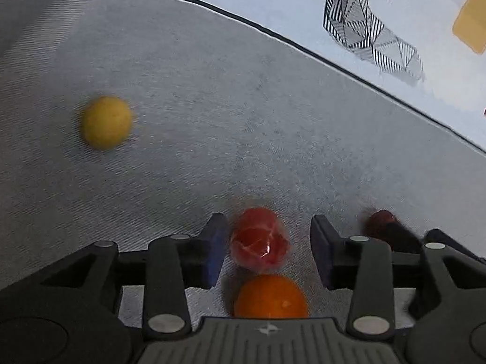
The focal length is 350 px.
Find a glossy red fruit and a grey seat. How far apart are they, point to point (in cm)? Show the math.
Glossy red fruit: at (258, 243), depth ≈ 16.5 cm
Grey seat: at (211, 106), depth ≈ 21.2 cm
Difference in the image plane ≈ 7.7 cm
Depth difference = 21.2 − 16.5 = 4.7 cm
Straight-line distance = √(difference in the image plane² + depth difference²) = √(7.7² + 4.7²) = 9.0 cm
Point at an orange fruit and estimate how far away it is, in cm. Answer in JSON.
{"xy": [271, 296], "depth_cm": 15.7}
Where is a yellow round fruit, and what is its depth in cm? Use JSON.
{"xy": [106, 122], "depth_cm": 16.0}
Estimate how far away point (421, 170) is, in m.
0.275
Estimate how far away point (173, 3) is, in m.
0.230
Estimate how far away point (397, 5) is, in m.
0.323
